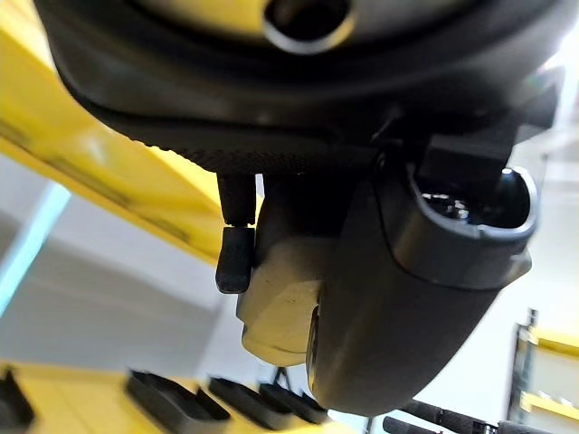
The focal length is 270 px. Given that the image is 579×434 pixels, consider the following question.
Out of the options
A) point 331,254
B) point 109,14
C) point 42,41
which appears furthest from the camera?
point 42,41

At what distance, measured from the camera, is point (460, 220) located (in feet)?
0.17

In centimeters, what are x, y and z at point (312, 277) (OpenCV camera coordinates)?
(0.3, 1.7, 9.4)

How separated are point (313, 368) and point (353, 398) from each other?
0.052 ft

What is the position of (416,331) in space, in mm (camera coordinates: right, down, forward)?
(25, 23, 61)

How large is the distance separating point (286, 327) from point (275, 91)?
0.11 m

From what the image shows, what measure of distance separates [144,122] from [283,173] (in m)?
0.03

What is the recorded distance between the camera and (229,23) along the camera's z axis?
0.144 feet

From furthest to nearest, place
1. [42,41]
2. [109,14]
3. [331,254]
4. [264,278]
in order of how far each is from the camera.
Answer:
[42,41] > [264,278] > [331,254] > [109,14]

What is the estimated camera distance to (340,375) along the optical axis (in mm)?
81

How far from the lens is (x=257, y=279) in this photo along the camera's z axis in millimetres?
115

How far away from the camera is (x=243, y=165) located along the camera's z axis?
73mm

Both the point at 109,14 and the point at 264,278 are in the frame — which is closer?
the point at 109,14

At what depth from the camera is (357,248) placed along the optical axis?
66 mm

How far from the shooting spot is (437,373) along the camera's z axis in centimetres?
7.0

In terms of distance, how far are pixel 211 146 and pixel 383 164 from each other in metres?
0.04

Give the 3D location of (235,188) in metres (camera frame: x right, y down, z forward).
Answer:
(-0.030, -0.018, 0.121)

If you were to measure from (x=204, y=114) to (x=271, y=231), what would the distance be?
0.167ft

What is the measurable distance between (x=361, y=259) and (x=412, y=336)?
20 millimetres

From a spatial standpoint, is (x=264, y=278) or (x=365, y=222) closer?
(x=365, y=222)

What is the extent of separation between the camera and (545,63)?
0.04 m

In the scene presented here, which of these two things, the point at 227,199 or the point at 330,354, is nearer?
the point at 330,354

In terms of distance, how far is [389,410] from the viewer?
0.09 m
